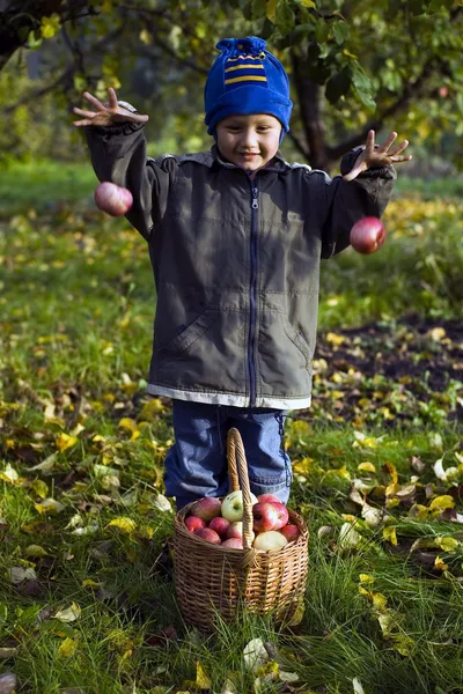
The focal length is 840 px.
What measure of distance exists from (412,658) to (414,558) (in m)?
0.57

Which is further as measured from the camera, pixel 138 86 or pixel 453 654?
pixel 138 86

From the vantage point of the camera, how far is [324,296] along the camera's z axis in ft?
19.8

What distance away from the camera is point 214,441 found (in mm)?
2746

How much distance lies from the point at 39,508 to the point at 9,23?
2.28 m

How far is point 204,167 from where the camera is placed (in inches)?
101

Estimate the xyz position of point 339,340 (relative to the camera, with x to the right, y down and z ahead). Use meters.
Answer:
(0.66, -0.04, 5.10)

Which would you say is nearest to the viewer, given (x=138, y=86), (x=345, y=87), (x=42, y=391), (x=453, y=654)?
(x=453, y=654)

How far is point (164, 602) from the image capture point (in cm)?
261

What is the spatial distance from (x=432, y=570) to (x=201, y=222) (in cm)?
134

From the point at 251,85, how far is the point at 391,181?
0.49m

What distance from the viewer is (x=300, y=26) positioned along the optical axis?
3.31m

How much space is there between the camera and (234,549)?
2.31 metres

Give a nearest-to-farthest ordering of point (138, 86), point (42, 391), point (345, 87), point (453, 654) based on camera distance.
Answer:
point (453, 654)
point (345, 87)
point (42, 391)
point (138, 86)

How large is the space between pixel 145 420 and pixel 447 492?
1.51 m

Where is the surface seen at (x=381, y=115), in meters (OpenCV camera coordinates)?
(1.19, -1.85, 6.66)

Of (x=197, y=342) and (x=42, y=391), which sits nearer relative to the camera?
(x=197, y=342)

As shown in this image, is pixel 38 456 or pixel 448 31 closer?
pixel 38 456

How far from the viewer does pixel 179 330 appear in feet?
8.35

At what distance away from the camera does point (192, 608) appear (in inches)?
96.3

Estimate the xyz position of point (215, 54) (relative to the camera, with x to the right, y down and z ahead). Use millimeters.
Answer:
(-105, -1967, 5633)

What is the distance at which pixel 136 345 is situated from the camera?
16.3 feet

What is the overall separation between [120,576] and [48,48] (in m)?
11.2
